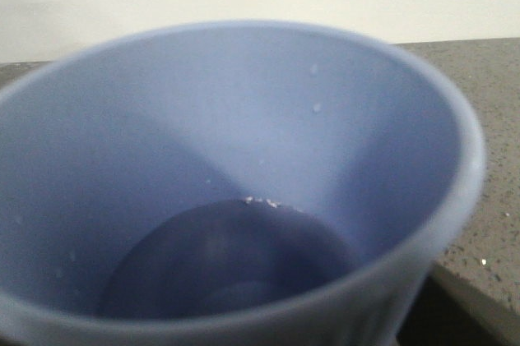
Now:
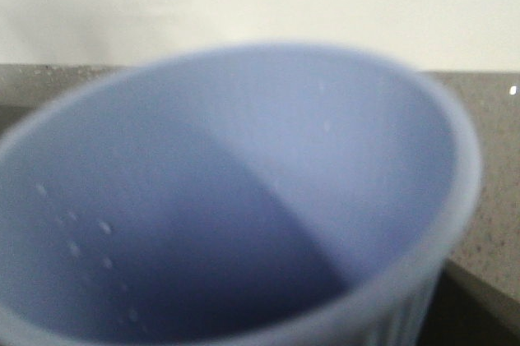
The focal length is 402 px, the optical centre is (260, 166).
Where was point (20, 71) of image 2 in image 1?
out of view
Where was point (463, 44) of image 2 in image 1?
[357, 27]
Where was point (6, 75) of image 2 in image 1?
out of view
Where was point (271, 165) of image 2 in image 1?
[285, 145]
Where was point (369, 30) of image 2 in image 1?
[273, 17]
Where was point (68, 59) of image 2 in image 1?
out of view
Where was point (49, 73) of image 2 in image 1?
out of view
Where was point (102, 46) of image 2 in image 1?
out of view
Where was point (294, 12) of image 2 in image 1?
out of view
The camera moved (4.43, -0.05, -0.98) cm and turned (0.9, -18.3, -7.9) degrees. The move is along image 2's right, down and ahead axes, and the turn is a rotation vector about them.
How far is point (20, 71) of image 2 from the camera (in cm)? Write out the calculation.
Same point in image 1: out of view, so can't triangulate
Depth ≈ 44.7 cm
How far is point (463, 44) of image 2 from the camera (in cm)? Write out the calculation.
Same point in image 1: (357, 27)
Lens distortion: small
Without the rotation = (357, 27) rotated by (-0.9, 18.3, 7.9) degrees = (530, 40)
Parallax in x = 530 - 463 = 67 px
Pixels from centre = 530 - 260 = 270 px
Depth = (focal length × move right - pixels from centre × move ahead) / parallax = (402 × 4.43 - 270 × (-0.98)) / 67 = (1780.86 - (-264.6)) / 67 = 2045.46 / 67 = 30.5 cm
